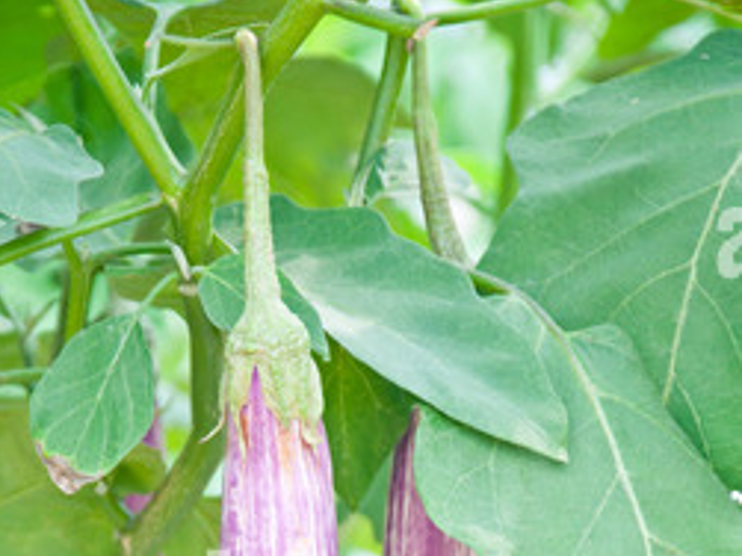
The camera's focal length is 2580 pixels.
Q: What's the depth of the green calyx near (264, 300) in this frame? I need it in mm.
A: The depth of the green calyx near (264, 300) is 677 mm.
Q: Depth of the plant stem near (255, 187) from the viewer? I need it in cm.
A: The estimated depth of the plant stem near (255, 187) from the camera is 67.9 cm.
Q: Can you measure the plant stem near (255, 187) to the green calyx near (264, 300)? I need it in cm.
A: Measured in 3D, the distance from the plant stem near (255, 187) to the green calyx near (264, 300) is 3.0 cm.
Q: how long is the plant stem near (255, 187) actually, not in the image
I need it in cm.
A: Based on the photo, the length of the plant stem near (255, 187) is estimated at 7.2 cm.
